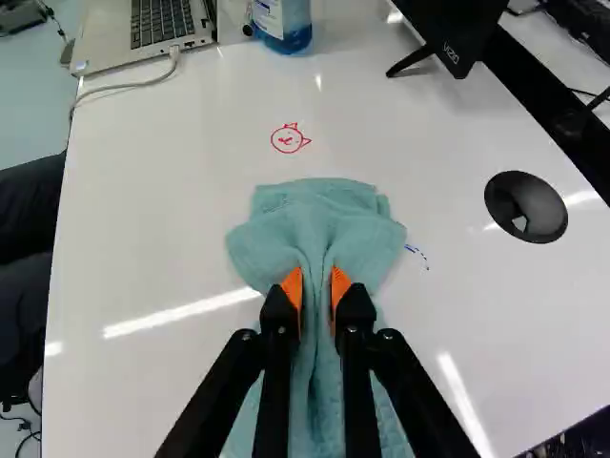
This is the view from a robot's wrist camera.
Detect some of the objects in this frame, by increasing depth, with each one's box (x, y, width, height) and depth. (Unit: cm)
1. black Vizio monitor: [386, 0, 122, 79]; 24.3 cm
2. blue liquid bottle: [252, 0, 60, 54]; 31.1 cm
3. white charging cable: [70, 45, 110, 74]; 33.5 cm
4. silver laptop: [71, 0, 145, 76]; 36.1 cm
5. black keyboard: [131, 0, 63, 49]; 36.8 cm

